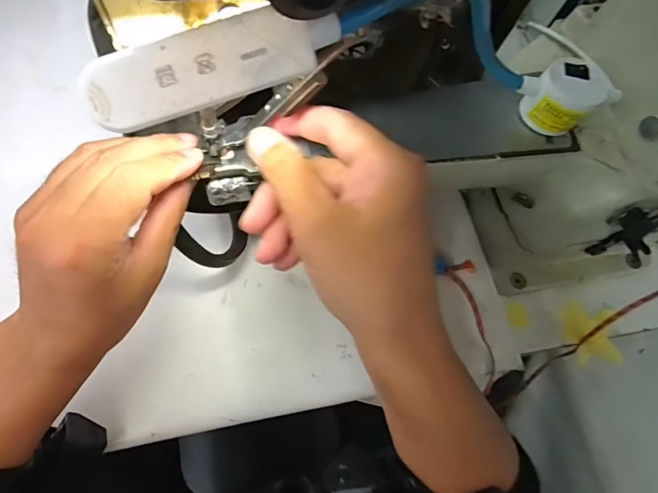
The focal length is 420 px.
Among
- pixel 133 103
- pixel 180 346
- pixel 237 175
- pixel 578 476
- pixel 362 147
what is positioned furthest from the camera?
pixel 578 476

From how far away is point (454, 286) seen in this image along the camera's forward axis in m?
0.377

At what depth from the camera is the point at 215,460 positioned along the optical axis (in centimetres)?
97.8

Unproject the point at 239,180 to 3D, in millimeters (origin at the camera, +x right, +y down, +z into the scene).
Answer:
(-55, -40, 248)

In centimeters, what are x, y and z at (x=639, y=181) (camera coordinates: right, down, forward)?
(18.8, -4.0, 27.4)

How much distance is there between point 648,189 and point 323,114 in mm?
207

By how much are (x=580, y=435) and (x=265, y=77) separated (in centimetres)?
65.8

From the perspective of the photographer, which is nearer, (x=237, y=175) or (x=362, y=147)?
(x=362, y=147)

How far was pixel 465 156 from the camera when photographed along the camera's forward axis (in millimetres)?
272

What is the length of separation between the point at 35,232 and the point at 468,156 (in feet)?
0.802

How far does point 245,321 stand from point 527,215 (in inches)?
9.55

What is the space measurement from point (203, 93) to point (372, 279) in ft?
0.344

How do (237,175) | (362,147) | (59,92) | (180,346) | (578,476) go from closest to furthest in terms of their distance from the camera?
(362,147) < (237,175) < (180,346) < (59,92) < (578,476)

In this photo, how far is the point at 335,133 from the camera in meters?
0.215

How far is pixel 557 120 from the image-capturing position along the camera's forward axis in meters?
0.268

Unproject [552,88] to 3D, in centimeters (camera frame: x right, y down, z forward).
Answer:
(13.1, -9.4, 26.1)

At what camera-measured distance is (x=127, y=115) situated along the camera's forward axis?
0.131 meters

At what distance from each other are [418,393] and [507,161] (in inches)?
6.49

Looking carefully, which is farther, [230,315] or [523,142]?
[230,315]

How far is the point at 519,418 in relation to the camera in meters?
0.689

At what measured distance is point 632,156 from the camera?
27.6 centimetres

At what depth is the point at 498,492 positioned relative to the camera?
0.688ft

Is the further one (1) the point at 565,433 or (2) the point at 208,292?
(1) the point at 565,433
